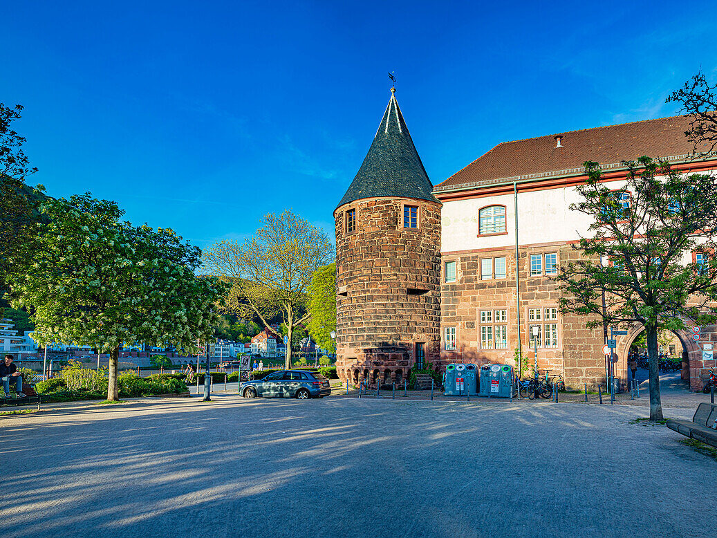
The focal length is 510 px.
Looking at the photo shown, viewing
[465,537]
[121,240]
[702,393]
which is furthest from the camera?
[702,393]

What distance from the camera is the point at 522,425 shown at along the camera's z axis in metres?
14.9

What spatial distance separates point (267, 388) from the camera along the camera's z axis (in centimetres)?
2519

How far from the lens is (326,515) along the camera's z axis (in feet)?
21.0

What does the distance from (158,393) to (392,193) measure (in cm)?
1724

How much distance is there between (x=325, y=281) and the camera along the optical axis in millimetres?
45565

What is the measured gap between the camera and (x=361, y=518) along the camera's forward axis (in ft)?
20.7

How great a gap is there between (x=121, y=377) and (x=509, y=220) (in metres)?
23.3

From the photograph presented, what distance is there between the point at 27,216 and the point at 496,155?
89.8ft

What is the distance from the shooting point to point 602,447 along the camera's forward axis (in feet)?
36.5

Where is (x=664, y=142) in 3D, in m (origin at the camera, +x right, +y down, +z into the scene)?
(17.46, -7.25, 28.68)

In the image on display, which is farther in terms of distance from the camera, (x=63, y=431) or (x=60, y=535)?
(x=63, y=431)

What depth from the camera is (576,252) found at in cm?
2817

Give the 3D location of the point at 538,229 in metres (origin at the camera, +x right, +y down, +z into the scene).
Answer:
(10.46, -2.26, 29.17)

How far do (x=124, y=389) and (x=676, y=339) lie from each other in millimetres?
51812

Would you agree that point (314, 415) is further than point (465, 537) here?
Yes

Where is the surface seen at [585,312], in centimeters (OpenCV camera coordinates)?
(780, 151, 1728)

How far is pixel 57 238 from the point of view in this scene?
64.0 ft

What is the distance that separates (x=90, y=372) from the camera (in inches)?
1020

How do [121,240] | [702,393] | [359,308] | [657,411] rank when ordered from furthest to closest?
1. [359,308]
2. [702,393]
3. [121,240]
4. [657,411]

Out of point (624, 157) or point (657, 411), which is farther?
point (624, 157)

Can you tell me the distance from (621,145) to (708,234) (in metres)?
16.6

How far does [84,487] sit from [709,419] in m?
12.6
